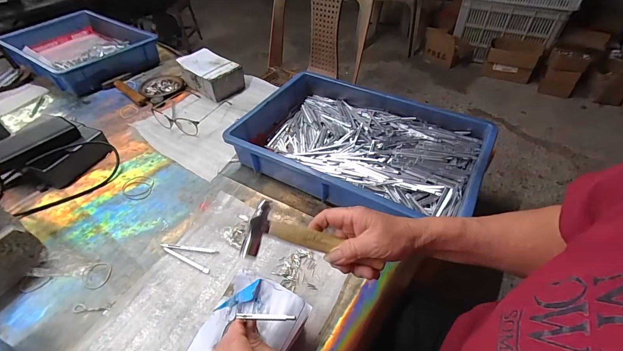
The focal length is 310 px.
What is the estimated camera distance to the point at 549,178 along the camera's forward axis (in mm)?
1196

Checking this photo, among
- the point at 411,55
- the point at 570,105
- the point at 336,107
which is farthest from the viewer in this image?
the point at 411,55

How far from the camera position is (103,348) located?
378 mm

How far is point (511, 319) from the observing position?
0.811ft

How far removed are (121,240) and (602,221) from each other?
582 millimetres

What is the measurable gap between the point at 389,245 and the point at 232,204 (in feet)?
1.01

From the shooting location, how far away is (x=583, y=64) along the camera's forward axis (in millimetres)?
1359

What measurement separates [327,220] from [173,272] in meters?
0.26

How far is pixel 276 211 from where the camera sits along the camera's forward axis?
531mm

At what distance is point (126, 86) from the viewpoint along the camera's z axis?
0.81 m

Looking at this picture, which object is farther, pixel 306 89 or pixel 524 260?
pixel 306 89

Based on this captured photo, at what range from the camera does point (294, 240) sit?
335 millimetres

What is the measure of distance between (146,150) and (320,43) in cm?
70.9

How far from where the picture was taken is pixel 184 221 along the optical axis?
51.9cm

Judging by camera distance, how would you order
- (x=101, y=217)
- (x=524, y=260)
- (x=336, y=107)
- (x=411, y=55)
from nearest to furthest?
(x=524, y=260) → (x=101, y=217) → (x=336, y=107) → (x=411, y=55)

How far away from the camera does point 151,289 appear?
431mm

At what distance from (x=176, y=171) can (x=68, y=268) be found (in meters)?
0.23

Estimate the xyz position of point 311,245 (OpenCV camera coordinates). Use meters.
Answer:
(0.000, 0.076, 0.334)

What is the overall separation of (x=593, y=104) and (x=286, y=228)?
68.59 inches

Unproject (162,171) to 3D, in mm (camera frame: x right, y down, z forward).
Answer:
(-293, -8, 603)

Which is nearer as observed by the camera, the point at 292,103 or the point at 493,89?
the point at 292,103

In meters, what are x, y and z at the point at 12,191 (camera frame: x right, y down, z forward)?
(-0.544, 0.029, 0.559)

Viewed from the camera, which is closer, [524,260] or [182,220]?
[524,260]
